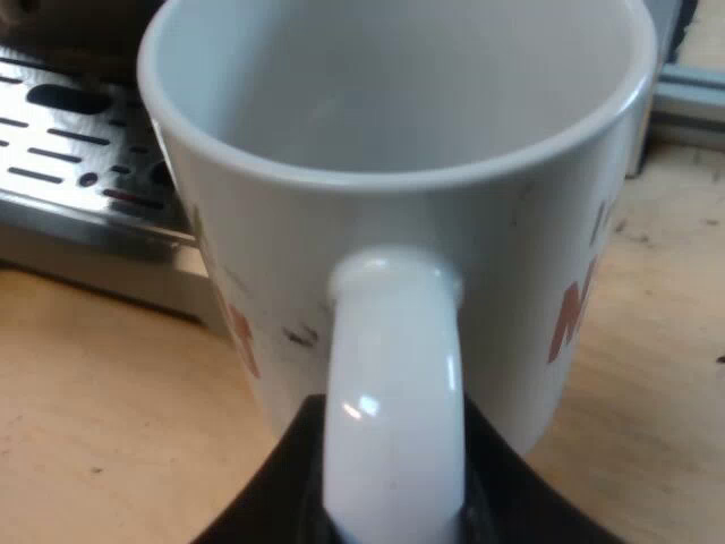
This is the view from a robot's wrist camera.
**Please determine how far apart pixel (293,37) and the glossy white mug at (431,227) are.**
Around 7.3 centimeters

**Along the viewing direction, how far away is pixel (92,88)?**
Around 39.1 centimeters

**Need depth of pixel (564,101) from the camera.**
Around 13.4 centimeters

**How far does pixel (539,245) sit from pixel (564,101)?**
Around 4.4 centimeters

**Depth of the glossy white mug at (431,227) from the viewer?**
Around 9.2 centimeters

